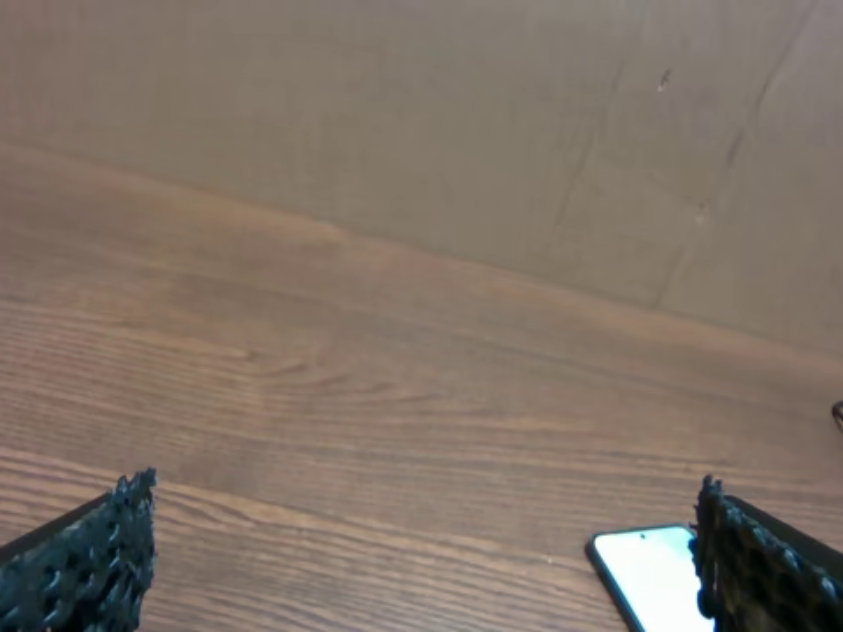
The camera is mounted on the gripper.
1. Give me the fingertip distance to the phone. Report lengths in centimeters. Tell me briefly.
Distance is 27 centimeters.
